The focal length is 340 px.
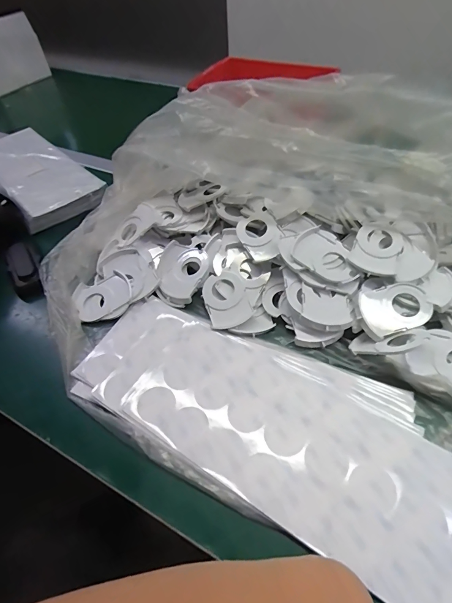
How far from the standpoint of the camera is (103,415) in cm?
37.1

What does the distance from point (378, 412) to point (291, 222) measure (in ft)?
0.84

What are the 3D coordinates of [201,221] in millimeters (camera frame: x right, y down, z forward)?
(-36, -119, 512)

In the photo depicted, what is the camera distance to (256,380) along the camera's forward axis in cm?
38.0

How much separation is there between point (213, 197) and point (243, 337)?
22.4 cm

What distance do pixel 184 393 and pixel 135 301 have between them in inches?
6.16

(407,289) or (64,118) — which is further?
(64,118)

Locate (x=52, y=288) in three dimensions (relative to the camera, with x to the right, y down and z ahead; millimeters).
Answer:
(-228, -16, 450)

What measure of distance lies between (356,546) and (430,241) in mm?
357

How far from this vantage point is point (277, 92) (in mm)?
446

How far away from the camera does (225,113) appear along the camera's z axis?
473mm

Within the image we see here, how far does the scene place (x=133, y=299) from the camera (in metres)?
0.46

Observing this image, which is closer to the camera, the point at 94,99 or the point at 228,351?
the point at 228,351

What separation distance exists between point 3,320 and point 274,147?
435 millimetres

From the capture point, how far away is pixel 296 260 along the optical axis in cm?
41.9

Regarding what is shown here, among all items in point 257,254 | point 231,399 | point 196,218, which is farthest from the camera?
point 196,218

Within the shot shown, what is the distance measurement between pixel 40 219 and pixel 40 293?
0.512 ft

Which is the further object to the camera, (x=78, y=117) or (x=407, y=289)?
(x=78, y=117)

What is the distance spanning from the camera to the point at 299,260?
41.6 cm

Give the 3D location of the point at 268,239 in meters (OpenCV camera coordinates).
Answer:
(0.056, -0.082, 0.455)

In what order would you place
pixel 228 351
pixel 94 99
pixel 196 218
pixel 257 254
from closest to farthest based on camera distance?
pixel 228 351 → pixel 257 254 → pixel 196 218 → pixel 94 99

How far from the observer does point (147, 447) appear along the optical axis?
0.34m

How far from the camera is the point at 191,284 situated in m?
0.46
